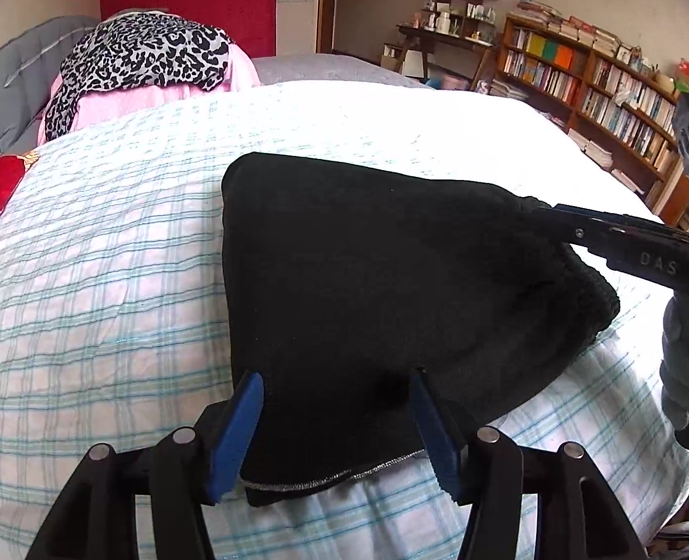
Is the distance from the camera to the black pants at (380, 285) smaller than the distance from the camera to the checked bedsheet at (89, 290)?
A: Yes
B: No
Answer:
A
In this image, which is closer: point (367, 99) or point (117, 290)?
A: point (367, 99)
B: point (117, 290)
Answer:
B
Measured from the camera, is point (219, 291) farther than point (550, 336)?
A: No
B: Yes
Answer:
B
